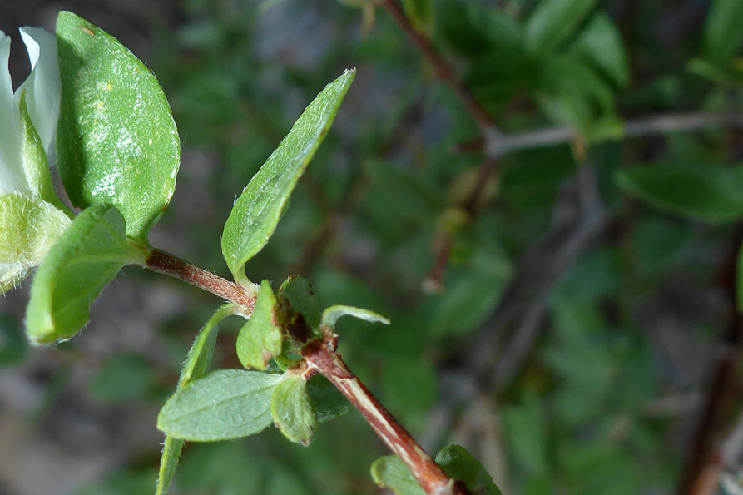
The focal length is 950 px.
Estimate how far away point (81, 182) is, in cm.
7.3
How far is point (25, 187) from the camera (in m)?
0.071
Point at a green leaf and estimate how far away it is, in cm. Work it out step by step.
Location: (112, 128)
Opposite edges: (75, 14), (145, 237)
Span in pixels = √((145 - 75)² + (237 - 14)²) = 234 px
True span ≈ 1.8 cm
Distance from the camera = focal length × true span / span in pixels = 950 × 1.8 / 234 = 7.3 cm
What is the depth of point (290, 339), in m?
0.066
